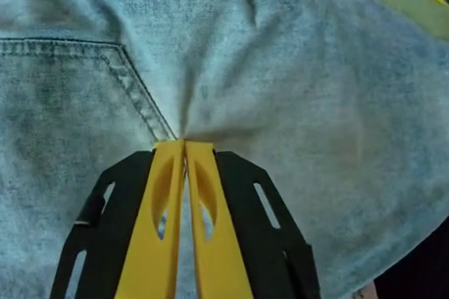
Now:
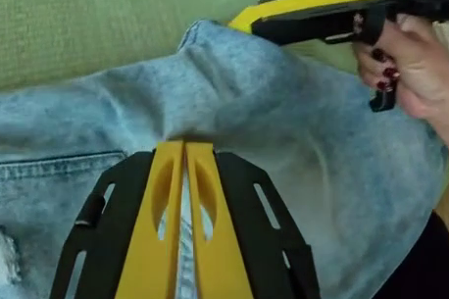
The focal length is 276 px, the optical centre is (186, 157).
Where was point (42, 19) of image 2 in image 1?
out of view
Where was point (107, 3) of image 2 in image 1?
out of view
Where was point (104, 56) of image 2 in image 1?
out of view
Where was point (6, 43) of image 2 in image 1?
out of view
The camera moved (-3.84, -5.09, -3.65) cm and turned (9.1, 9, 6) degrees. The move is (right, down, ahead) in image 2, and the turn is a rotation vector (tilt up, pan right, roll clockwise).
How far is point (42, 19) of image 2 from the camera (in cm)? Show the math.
Same point in image 1: out of view, so can't triangulate
Estimated depth: about 25.2 cm
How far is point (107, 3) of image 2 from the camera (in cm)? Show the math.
Same point in image 1: out of view, so can't triangulate
Estimated depth: about 28.6 cm
